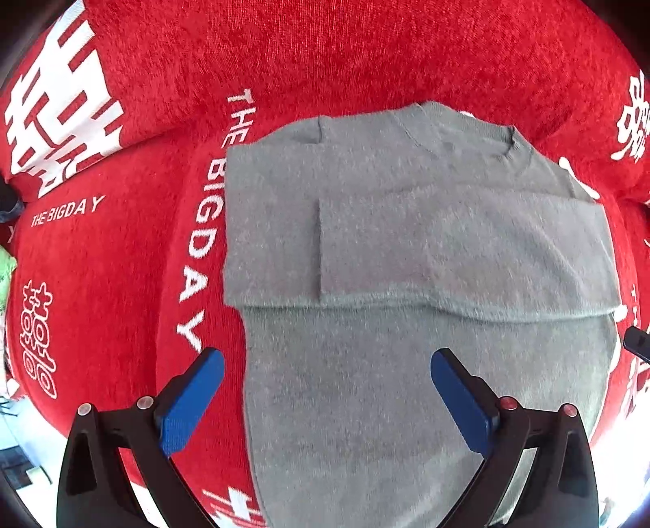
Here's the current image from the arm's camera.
measured depth of the red cloth at x=134, y=252 - 8 in
depth at the spot at x=246, y=361 - 6 in
Distance (the red cloth at x=134, y=252, the spot at x=356, y=217) - 9 in
the folded grey sweater at x=406, y=252 camera distance - 7 in
